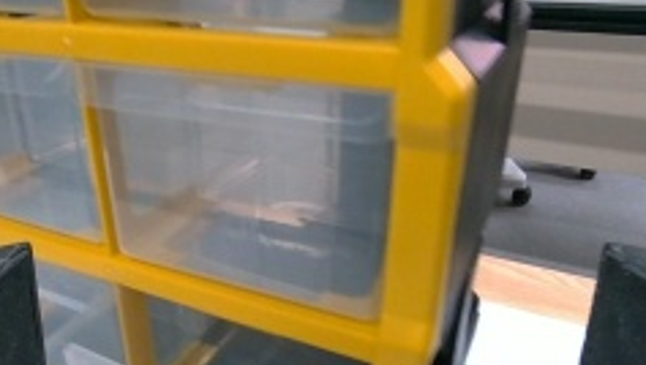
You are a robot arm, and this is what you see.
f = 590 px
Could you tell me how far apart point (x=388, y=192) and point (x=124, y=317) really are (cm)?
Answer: 13.9 centimetres
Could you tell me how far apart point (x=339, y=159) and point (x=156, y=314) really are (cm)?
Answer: 13.4 centimetres
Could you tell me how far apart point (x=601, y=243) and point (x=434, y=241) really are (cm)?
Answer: 177.3 centimetres
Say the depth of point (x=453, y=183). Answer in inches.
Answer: 6.6 inches
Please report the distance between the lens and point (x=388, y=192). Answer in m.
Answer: 0.180 metres
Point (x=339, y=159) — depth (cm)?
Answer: 18.3 centimetres
